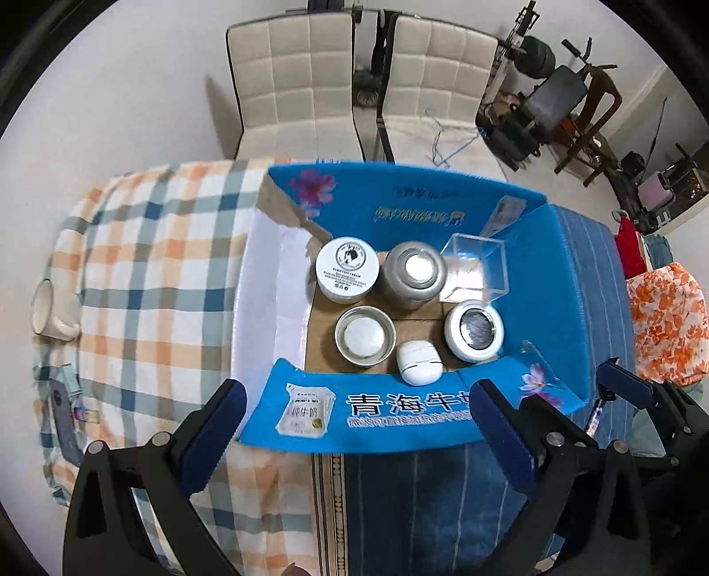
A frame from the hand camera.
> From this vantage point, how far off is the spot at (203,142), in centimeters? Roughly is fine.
Depth: 78 centimeters.
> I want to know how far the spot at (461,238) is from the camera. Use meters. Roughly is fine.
Estimated at 0.29 meters.
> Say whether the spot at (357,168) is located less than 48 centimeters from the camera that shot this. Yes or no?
yes
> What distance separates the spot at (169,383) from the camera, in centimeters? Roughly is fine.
It's 28 centimeters away.
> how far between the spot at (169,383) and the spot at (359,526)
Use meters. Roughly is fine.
Approximately 0.30 meters.
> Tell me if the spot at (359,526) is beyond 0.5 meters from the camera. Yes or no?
no
